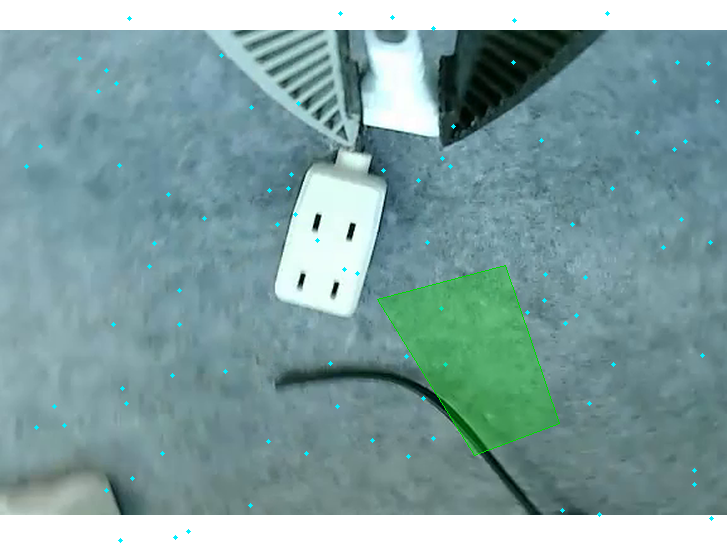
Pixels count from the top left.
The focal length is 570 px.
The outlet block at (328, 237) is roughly 3 cm across.
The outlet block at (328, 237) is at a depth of 20 cm.
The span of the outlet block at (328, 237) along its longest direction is 6 cm.
